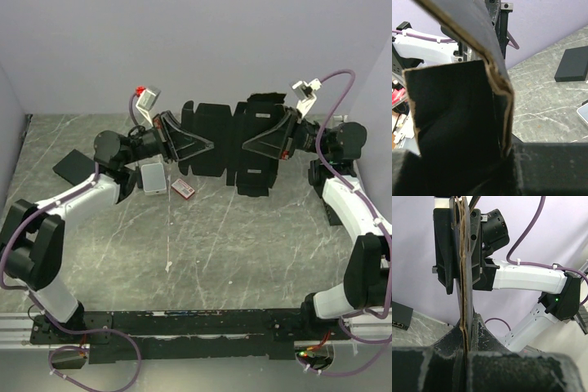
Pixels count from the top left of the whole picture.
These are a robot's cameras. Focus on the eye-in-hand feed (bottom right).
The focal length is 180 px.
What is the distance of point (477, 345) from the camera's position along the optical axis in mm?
81

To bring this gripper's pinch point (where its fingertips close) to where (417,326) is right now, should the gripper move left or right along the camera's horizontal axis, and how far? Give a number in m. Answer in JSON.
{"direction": "left", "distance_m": 0.254}

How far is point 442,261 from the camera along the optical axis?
260 millimetres

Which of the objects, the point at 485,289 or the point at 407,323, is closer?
the point at 485,289

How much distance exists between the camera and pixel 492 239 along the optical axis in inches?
13.53

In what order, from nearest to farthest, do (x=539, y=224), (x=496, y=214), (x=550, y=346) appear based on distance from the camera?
(x=496, y=214), (x=539, y=224), (x=550, y=346)

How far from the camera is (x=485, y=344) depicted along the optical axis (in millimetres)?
82

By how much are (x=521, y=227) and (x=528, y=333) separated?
398 millimetres

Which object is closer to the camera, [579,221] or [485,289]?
[485,289]

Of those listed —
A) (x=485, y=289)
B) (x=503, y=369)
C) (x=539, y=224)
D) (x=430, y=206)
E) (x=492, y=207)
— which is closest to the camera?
(x=503, y=369)

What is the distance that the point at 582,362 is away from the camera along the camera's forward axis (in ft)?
5.071

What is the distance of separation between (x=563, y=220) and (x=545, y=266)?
375 millimetres

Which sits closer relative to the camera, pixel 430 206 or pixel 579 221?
pixel 430 206

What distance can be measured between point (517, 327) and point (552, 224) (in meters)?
0.441

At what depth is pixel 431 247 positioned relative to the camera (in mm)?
635

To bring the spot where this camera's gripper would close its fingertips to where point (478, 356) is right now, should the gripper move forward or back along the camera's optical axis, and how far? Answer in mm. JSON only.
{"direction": "back", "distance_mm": 115}

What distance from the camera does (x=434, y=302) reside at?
745mm

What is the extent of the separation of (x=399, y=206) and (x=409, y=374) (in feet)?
2.176

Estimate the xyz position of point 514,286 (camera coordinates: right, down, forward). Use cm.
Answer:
(5.6, -1.8, 40.8)

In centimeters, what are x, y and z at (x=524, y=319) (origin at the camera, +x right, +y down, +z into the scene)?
(10.3, 7.7, 52.8)

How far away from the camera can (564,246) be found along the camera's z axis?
2.511ft

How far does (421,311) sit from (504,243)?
540 millimetres

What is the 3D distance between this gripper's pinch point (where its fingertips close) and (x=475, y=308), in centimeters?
66.3

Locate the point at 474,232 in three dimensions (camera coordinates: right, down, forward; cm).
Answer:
(-2.2, -8.5, 24.4)

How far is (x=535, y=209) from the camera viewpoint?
25.57 inches

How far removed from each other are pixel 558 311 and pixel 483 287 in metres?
0.213

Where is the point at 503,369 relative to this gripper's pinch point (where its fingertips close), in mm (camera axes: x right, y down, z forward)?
(16, -5, -117)
